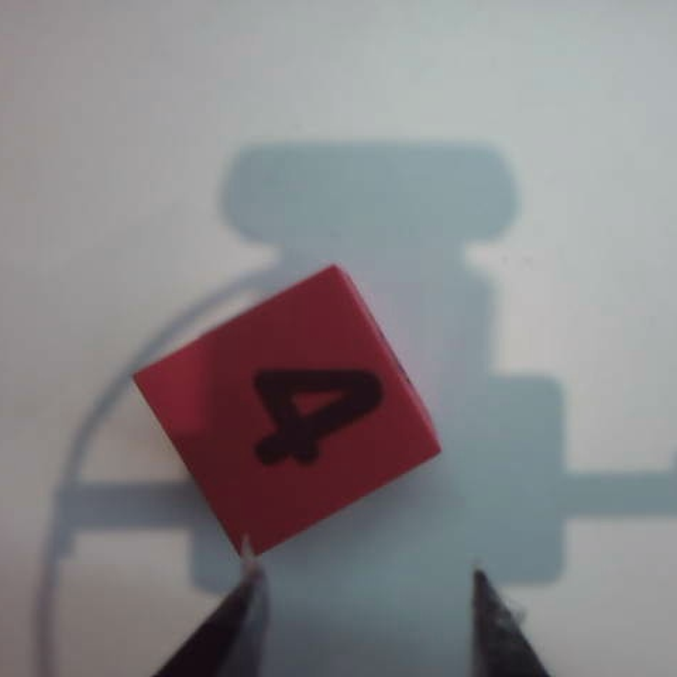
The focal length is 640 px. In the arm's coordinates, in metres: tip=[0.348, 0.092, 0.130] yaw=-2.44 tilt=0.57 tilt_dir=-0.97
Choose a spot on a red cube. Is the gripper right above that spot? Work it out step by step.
Red cube: pixel (289, 409)
Spot straight below the gripper: (378, 502)
Gap right in the picture ≈ -0.020 m
Gap up in the picture ≈ 0.021 m
Picture right, in the arm's axes = (cos(yaw), sin(yaw)) = (cos(-2.44), sin(-2.44)) = (-0.764, -0.645)
Picture up, in the arm's axes = (-sin(yaw), cos(yaw)) = (0.645, -0.764)
Move = gap right × picture right + gap up × picture up = -0.020 × (-0.764, -0.645) + 0.021 × (0.645, -0.764) = (0.029, -0.003) m
New position = tip + move = (0.348, 0.092) + (0.029, -0.003) = (0.377, 0.089) m
Distance to move = √(0.029² + (-0.003)²) = 0.029 m
Lined up (within 0.02 m)? 0.029 ≥ 0.02, so no
